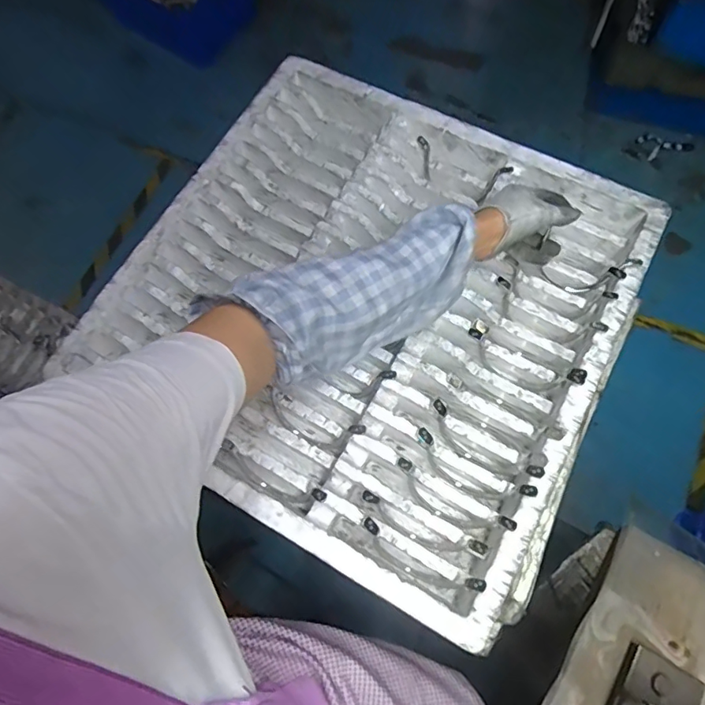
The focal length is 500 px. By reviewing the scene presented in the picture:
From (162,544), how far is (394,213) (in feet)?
1.694

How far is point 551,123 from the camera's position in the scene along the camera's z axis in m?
1.775

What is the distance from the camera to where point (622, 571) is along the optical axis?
1.665 ft

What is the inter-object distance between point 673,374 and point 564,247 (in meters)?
0.985

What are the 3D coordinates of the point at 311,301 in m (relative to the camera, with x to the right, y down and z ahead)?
(-0.033, -0.040, 0.398)

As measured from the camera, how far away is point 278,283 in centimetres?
39.4

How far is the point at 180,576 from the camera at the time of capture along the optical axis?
25.7 centimetres

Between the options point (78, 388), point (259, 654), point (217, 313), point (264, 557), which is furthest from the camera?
point (264, 557)

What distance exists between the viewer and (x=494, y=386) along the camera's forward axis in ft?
1.874

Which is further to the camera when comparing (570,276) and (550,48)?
(550,48)

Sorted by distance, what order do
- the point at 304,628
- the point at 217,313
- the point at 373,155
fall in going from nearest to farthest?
the point at 217,313
the point at 304,628
the point at 373,155

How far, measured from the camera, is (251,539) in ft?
4.130

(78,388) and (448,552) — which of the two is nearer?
(78,388)

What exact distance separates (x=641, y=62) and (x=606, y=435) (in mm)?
1120

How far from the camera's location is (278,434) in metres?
0.563

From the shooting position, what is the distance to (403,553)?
0.531 meters

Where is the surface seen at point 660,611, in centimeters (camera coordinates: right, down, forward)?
(30.5, 25.7, 49.7)

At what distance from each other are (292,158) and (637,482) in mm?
1111

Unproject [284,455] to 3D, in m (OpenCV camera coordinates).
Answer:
(-0.080, 0.121, 0.592)

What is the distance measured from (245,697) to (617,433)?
4.075ft

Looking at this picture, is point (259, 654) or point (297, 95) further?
point (297, 95)

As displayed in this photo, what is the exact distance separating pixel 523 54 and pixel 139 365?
217.0cm

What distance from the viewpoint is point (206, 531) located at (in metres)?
1.220
